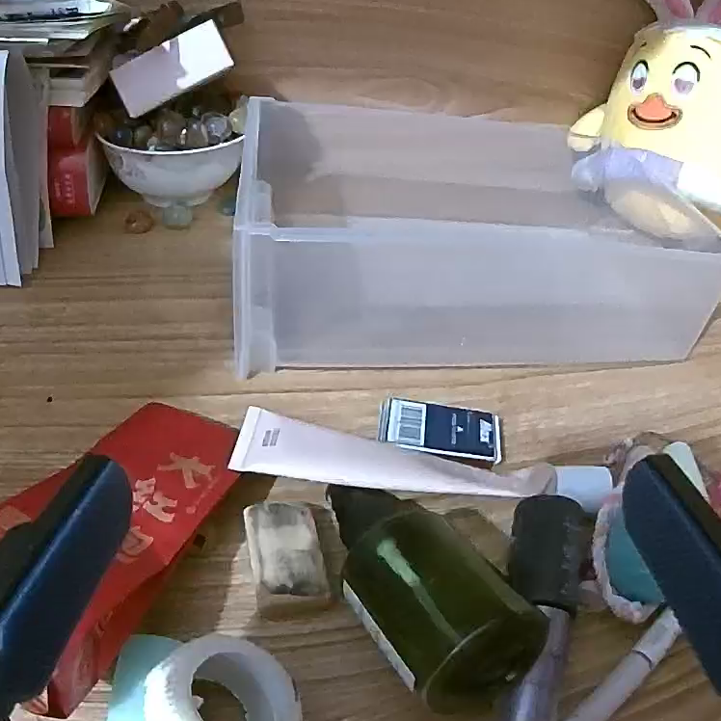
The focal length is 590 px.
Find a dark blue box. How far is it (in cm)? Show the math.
Location: (441, 433)
Endpoints: (380, 418), (501, 442)
Span in pixels = √((501 - 380)² + (442 - 418)²) = 123 px
Real span ≈ 5.2 cm
Depth = focal length × real span / span in pixels = 590 × 5.2 / 123 = 24.9 cm
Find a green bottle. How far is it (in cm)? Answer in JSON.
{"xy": [437, 595], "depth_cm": 13.9}
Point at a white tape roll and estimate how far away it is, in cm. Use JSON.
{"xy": [225, 706], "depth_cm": 14.1}
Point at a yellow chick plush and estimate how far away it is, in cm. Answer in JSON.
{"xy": [687, 122], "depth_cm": 36.9}
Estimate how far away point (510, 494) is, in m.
0.204
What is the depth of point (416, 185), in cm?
38.8
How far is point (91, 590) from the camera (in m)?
0.082
